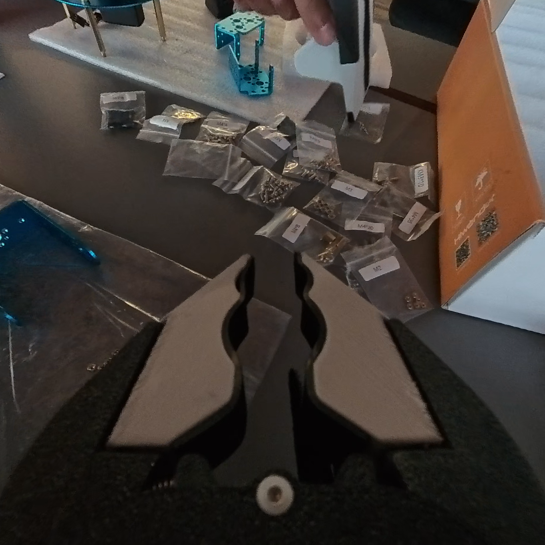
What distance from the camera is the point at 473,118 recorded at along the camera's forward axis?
24.4 cm

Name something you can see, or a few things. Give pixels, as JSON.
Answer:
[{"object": "teal U-shaped metal bracket", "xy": [248, 59]}]

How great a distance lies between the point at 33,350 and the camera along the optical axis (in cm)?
18.4

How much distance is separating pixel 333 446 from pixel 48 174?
0.294m

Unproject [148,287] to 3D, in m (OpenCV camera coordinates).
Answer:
(-0.081, 0.012, 0.211)

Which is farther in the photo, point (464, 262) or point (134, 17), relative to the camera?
point (134, 17)

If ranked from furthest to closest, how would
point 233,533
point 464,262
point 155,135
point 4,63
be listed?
1. point 4,63
2. point 155,135
3. point 464,262
4. point 233,533

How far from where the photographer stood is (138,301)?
0.673 ft

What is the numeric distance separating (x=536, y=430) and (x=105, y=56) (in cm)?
48.9

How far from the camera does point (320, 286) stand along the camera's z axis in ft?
0.358

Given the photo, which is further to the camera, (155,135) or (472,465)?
(155,135)

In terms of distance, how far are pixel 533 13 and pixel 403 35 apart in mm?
187

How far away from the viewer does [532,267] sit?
0.165m

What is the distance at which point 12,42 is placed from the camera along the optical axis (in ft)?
1.204

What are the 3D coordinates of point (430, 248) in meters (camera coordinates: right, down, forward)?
(0.121, -0.017, 0.246)

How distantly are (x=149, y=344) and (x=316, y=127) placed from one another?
0.285 metres

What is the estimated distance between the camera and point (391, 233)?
25.0 cm

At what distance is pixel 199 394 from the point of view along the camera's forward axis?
0.071m
